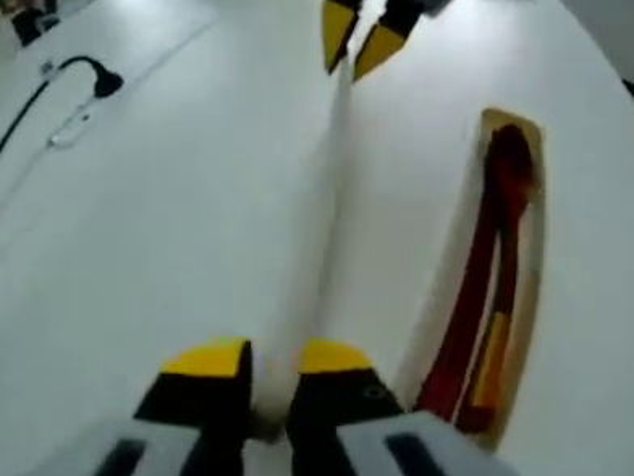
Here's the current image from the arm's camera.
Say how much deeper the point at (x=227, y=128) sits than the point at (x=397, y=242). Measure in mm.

~59 millimeters

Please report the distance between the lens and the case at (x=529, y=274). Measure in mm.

~159 millimeters

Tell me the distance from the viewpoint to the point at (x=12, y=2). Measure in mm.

~1277 millimeters

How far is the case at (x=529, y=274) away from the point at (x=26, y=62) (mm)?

~835 millimeters

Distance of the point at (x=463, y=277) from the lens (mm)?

~163 millimeters

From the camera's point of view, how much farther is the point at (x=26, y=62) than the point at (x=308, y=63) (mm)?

~141 millimeters

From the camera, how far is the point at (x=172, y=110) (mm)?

~259 millimeters

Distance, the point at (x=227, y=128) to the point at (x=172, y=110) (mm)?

~66 millimeters

